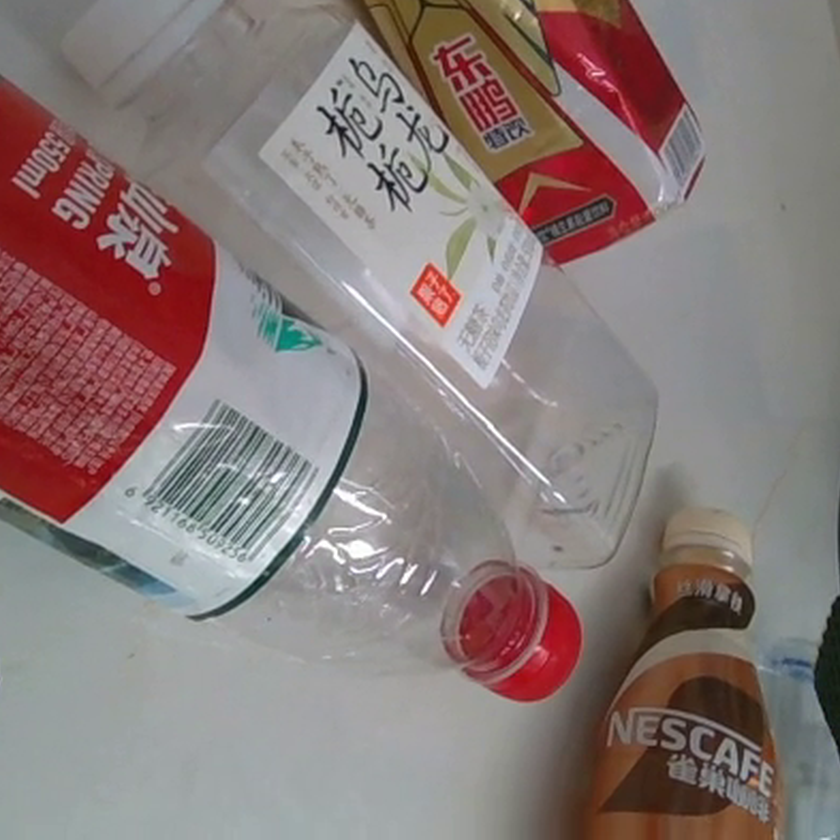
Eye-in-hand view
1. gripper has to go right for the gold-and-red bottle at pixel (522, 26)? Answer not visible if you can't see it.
Yes
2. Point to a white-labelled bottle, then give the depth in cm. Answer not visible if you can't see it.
(405, 221), 19.8 cm
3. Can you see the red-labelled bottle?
Yes
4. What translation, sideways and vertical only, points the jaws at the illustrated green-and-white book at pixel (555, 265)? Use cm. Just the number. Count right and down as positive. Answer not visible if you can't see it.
not visible
